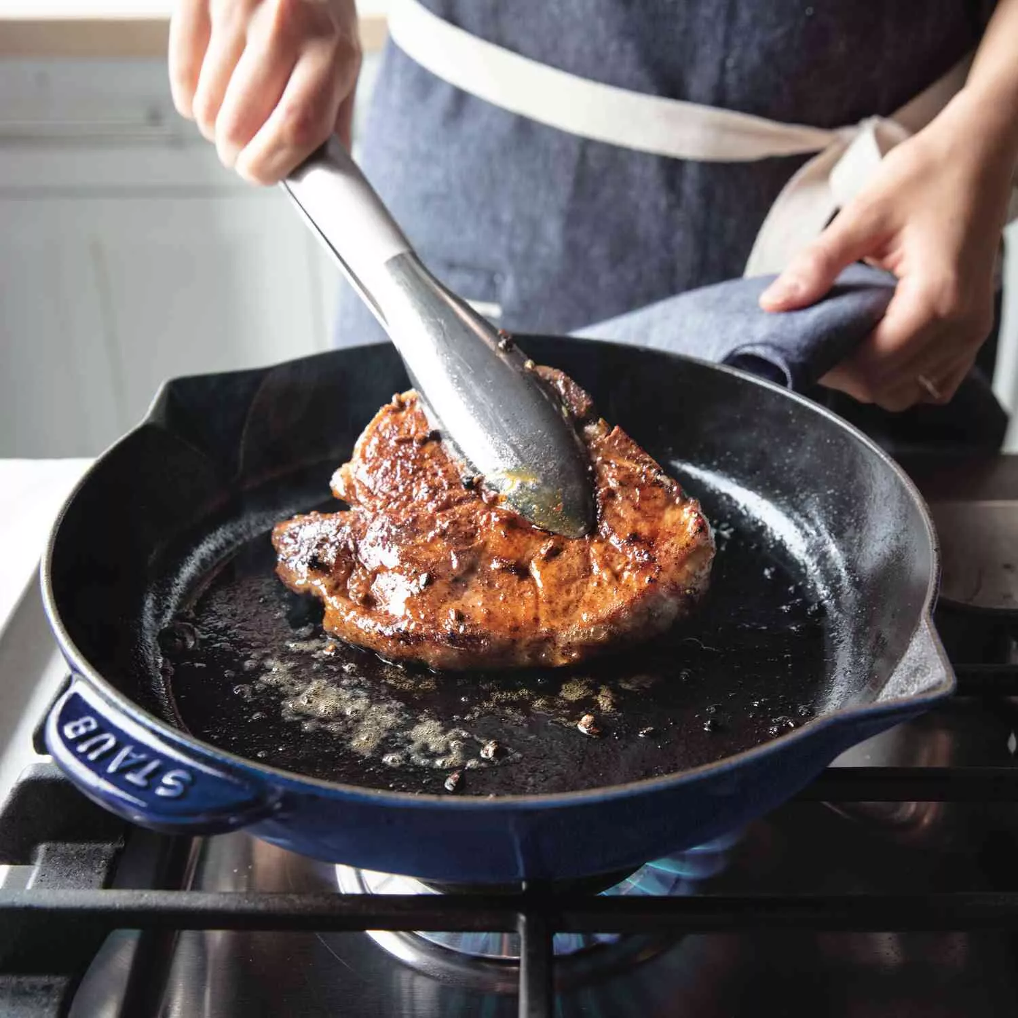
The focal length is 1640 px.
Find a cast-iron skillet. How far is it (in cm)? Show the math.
Location: (403, 740)
Edge pixels: (61, 649), (928, 624)
Span in the image = sqrt((928 - 61)^2 + (649 - 624)^2) = 867 px
True span: about 28.4 cm
Depth = focal length * true span / span in the image = 1640 * 28.4 / 867 = 53.7 cm
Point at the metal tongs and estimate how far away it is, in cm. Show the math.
Location: (451, 352)
Edge pixels: (307, 160), (586, 533)
Span in the image = sqrt((586 - 307)^2 + (533 - 160)^2) = 466 px
True span: about 16.9 cm
Depth = focal length * true span / span in the image = 1640 * 16.9 / 466 = 59.5 cm
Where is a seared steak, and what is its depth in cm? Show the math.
Location: (490, 555)
Edge pixels: (273, 543), (712, 555)
Span in the image = sqrt((712 - 273)^2 + (555 - 543)^2) = 439 px
True span: about 15.2 cm
Depth = focal length * true span / span in the image = 1640 * 15.2 / 439 = 56.8 cm
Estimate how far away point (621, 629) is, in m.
0.55
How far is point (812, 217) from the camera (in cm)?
73.0
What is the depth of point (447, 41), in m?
0.77
